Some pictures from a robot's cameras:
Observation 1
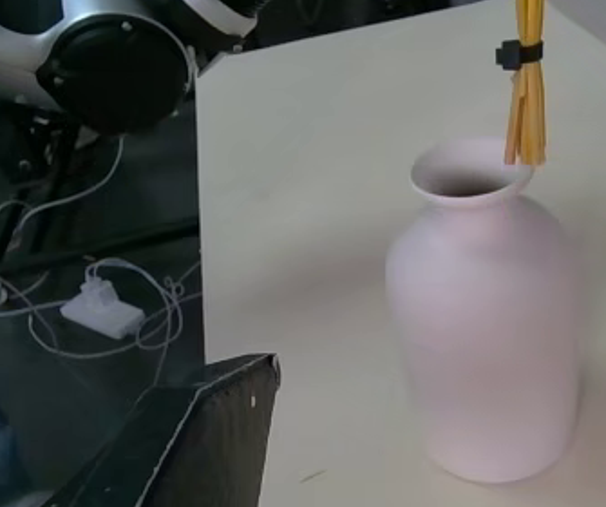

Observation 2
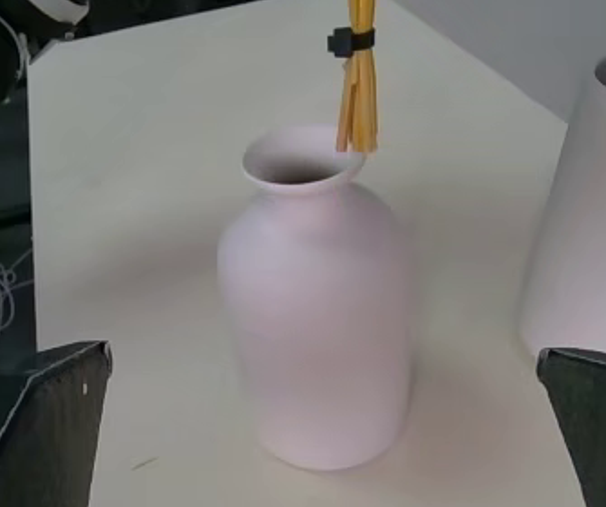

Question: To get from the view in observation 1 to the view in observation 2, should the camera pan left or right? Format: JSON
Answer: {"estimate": "right"}

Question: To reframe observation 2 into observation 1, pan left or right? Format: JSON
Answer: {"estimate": "left"}

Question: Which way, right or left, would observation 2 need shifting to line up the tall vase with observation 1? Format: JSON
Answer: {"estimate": "right"}

